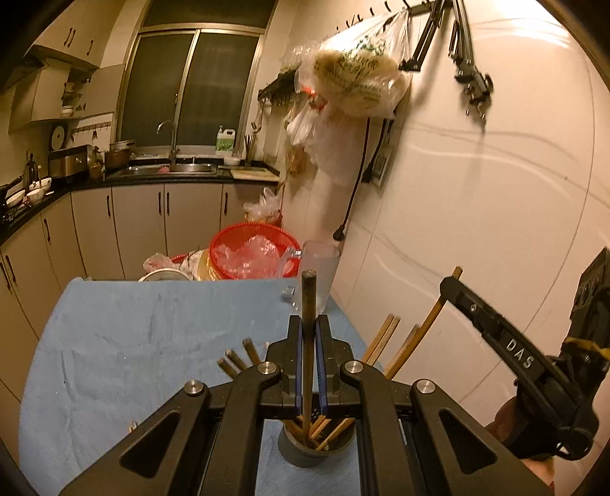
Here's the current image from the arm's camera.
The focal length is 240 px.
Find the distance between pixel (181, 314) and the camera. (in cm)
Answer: Pixel (181, 314) has a depth from the camera of 42.2 cm.
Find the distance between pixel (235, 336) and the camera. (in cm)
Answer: Pixel (235, 336) has a depth from the camera of 41.4 cm.
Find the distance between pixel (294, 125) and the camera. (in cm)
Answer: Pixel (294, 125) has a depth from the camera of 83.8 cm.
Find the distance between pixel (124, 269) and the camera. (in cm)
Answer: Pixel (124, 269) has a depth from the camera of 129.0 cm.
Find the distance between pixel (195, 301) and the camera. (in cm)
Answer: Pixel (195, 301) has a depth from the camera of 46.5 cm.
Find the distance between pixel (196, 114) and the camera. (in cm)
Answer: Pixel (196, 114) has a depth from the camera of 148.1 cm.
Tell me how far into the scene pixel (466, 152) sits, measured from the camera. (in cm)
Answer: Along the camera's viewing axis, pixel (466, 152) is 32.7 cm out.
